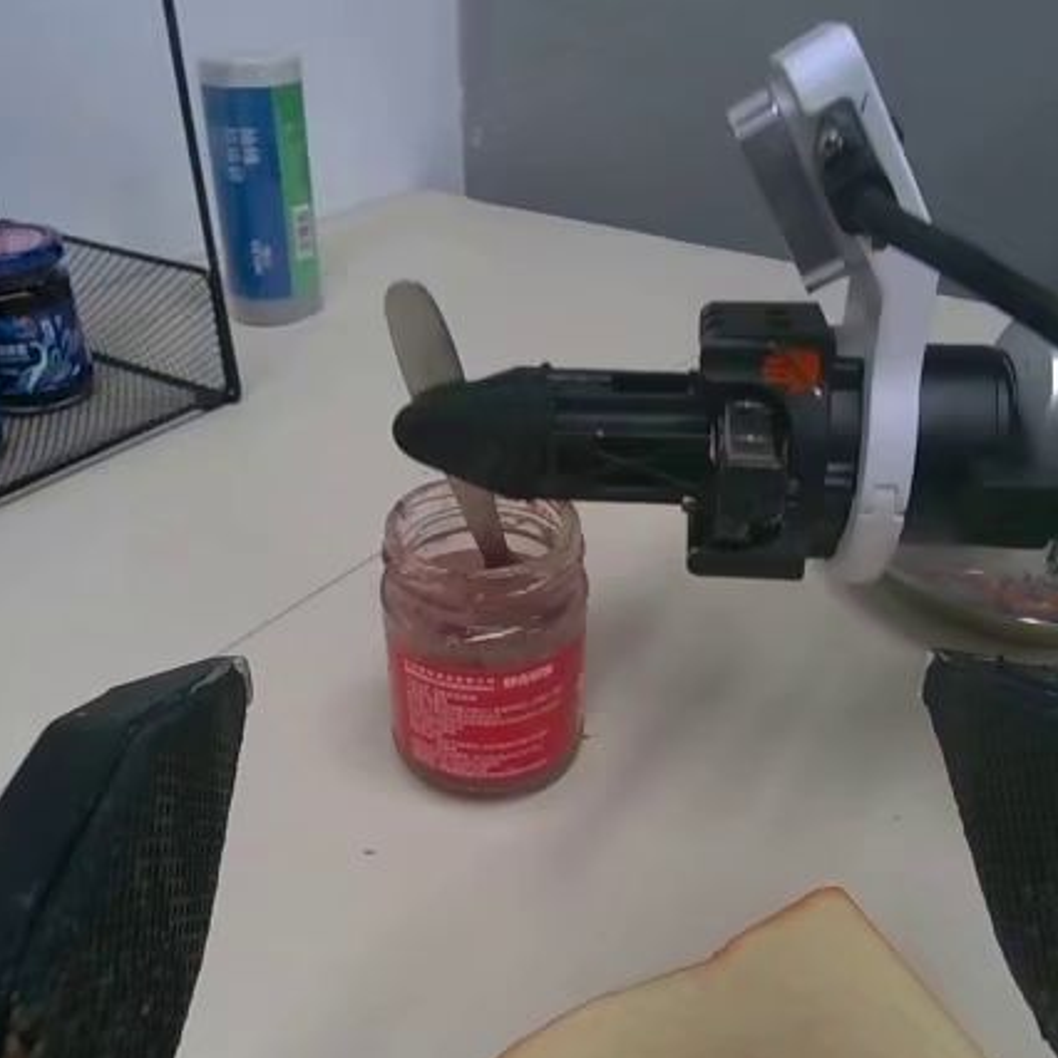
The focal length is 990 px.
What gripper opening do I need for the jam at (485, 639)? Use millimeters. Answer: approximately 53 mm
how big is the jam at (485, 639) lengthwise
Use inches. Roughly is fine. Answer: approximately 3 in
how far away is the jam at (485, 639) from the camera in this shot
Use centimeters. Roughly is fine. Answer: approximately 24 cm
